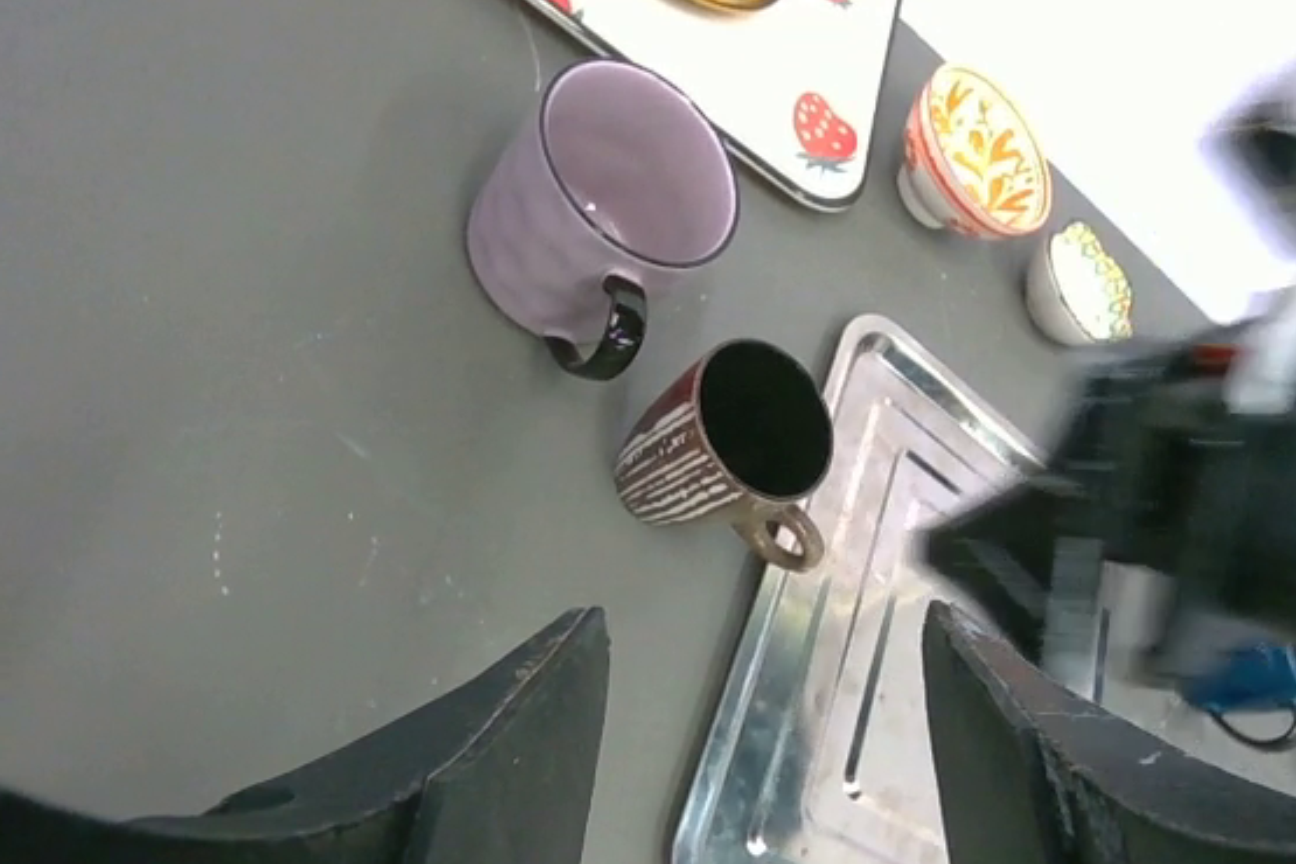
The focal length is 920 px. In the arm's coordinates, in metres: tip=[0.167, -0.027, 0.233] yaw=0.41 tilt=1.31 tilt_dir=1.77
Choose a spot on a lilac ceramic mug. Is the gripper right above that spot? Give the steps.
Lilac ceramic mug: at (612, 194)
Where the gripper would land: (377, 748)
Error right in the image ≈ 0.059 m
Error up in the image ≈ 0.249 m
Image right, in the arm's axes = (cos(yaw), sin(yaw)) = (cos(0.41), sin(0.41)) = (0.917, 0.399)
Image up, in the arm's axes = (-sin(yaw), cos(yaw)) = (-0.399, 0.917)
Move = error right × image right + error up × image up = 0.059 × (0.917, 0.399) + 0.249 × (-0.399, 0.917) = (-0.045, 0.252) m
Goal = tip + move = (0.167, -0.027) + (-0.045, 0.252) = (0.122, 0.225) m
Length of the move = √((-0.045)² + 0.252²) = 0.256 m
Lined up (within 0.02 m)? 0.256 ≥ 0.02, so no
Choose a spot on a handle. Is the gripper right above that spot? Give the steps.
Handle: at (757, 528)
Where the gripper would land: (377, 748)
Error right in the image ≈ 0.127 m
Error up in the image ≈ 0.095 m
Image right, in the arm's axes = (cos(yaw), sin(yaw)) = (cos(0.41), sin(0.41)) = (0.917, 0.399)
Image up, in the arm's axes = (-sin(yaw), cos(yaw)) = (-0.399, 0.917)
Move = error right × image right + error up × image up = 0.127 × (0.917, 0.399) + 0.095 × (-0.399, 0.917) = (0.079, 0.138) m
Goal = tip + move = (0.167, -0.027) + (0.079, 0.138) = (0.246, 0.111) m
Length of the move = √(0.079² + 0.138²) = 0.159 m
Lined up (within 0.02 m)? 0.159 ≥ 0.02, so no
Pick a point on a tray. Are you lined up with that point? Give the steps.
Tray: at (809, 855)
Where the gripper would land: (377, 748)
Error right in the image ≈ 0.196 m
Error up in the image ≈ -0.034 m
Image right, in the arm's axes = (cos(yaw), sin(yaw)) = (cos(0.41), sin(0.41)) = (0.917, 0.399)
Image up, in the arm's axes = (-sin(yaw), cos(yaw)) = (-0.399, 0.917)
Move = error right × image right + error up × image up = 0.196 × (0.917, 0.399) + (-0.034) × (-0.399, 0.917) = (0.193, 0.047) m
Goal = tip + move = (0.167, -0.027) + (0.193, 0.047) = (0.360, 0.020) m
Length of the move = √(0.193² + 0.047²) = 0.199 m
Lined up (within 0.02 m)? 0.199 ≥ 0.02, so no
